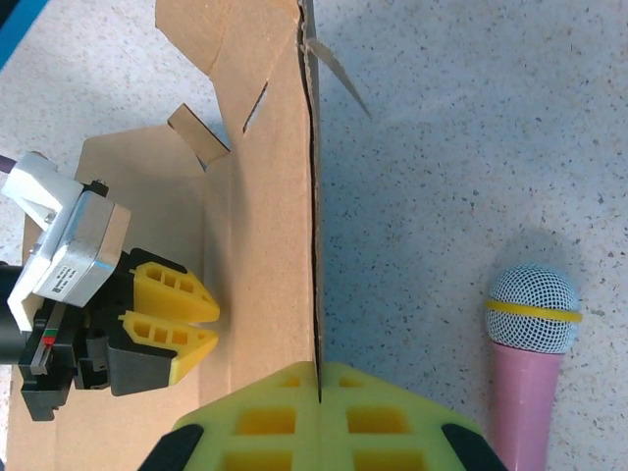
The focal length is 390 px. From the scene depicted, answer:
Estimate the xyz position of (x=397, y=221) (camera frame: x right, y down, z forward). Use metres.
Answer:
(0.063, -0.014, 0.295)

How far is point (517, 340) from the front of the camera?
21.5 centimetres

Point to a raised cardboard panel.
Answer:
(265, 216)

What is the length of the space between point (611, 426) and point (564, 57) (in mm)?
252

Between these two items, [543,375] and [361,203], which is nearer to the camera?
[543,375]

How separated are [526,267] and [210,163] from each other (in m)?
0.226

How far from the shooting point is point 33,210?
0.184 m

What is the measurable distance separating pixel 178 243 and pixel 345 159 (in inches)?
6.03

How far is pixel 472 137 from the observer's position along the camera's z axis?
0.951ft

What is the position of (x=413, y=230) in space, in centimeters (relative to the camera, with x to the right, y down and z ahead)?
(7.4, -0.7, 28.9)

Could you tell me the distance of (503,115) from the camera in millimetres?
286

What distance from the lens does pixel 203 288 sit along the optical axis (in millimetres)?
262

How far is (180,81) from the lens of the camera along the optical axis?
401 mm

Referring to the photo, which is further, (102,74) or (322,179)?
(102,74)

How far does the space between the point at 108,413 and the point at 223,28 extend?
0.874 ft

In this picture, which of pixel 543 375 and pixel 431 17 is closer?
pixel 543 375

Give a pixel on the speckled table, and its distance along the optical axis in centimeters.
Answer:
(461, 147), 29.1 centimeters

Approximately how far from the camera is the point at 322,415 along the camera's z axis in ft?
0.216

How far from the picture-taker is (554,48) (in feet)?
0.932
